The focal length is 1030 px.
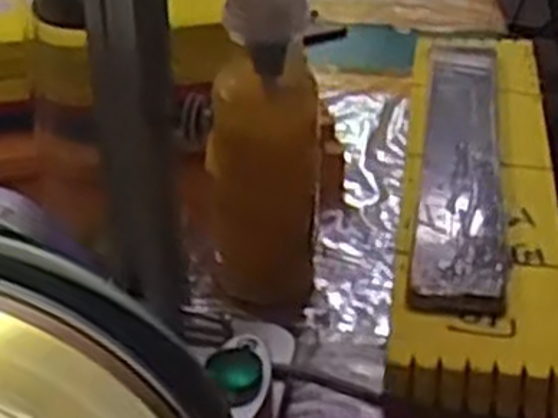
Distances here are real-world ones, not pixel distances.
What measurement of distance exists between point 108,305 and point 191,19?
14.59 inches

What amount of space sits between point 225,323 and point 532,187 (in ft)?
0.642

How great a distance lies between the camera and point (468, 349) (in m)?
0.450

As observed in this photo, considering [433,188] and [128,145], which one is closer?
[128,145]

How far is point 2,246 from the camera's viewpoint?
217 millimetres

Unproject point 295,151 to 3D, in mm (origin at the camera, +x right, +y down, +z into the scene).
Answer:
(8, -28, 495)

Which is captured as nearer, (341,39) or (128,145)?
(128,145)

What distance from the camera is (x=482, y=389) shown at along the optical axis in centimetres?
44.7

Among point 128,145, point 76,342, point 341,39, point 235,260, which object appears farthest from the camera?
point 341,39

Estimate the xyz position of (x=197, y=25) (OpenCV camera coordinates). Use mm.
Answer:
(-45, -102, 568)

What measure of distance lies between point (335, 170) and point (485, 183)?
113 millimetres

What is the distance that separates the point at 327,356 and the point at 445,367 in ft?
0.258

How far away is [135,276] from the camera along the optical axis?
0.439m

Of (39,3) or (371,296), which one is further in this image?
(371,296)

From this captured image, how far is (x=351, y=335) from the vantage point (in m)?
0.526

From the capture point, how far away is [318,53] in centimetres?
84.1

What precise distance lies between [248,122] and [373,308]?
0.425ft

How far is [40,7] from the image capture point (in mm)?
467

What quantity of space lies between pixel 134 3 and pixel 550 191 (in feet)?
0.942

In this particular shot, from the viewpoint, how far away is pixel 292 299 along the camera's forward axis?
552 mm

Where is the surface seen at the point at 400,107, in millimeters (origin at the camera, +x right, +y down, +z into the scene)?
(87, -73, 739)

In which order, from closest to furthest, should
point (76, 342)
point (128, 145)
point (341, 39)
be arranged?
point (76, 342) < point (128, 145) < point (341, 39)

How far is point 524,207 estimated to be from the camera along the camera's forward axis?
0.548 m
